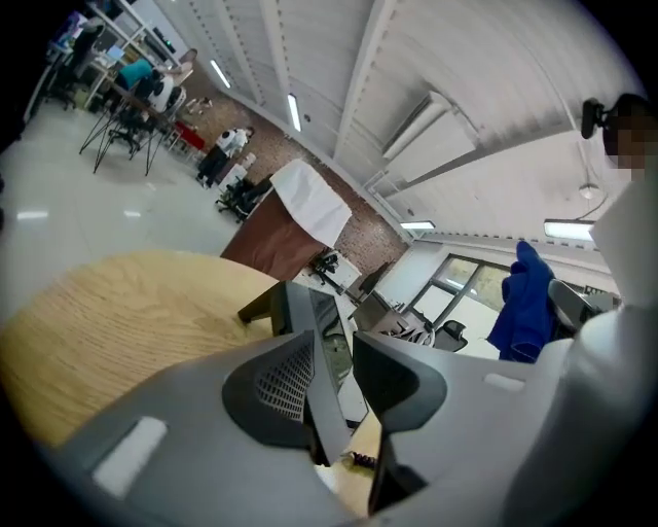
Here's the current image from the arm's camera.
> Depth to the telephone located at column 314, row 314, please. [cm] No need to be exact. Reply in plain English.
The distance between the lens and the telephone located at column 314, row 314 is 18 cm.
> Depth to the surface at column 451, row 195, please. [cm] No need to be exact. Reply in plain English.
The distance between the lens and the surface at column 451, row 195 is 223 cm.
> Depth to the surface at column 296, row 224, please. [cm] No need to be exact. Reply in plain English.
The distance between the lens and the surface at column 296, row 224 is 74 cm.
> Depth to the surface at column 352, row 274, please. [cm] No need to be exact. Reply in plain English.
The distance between the lens and the surface at column 352, row 274 is 417 cm.
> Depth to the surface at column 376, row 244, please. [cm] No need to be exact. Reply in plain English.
The distance between the lens and the surface at column 376, row 244 is 450 cm.
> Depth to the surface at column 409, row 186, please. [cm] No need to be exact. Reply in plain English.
The distance between the lens and the surface at column 409, row 186 is 275 cm.
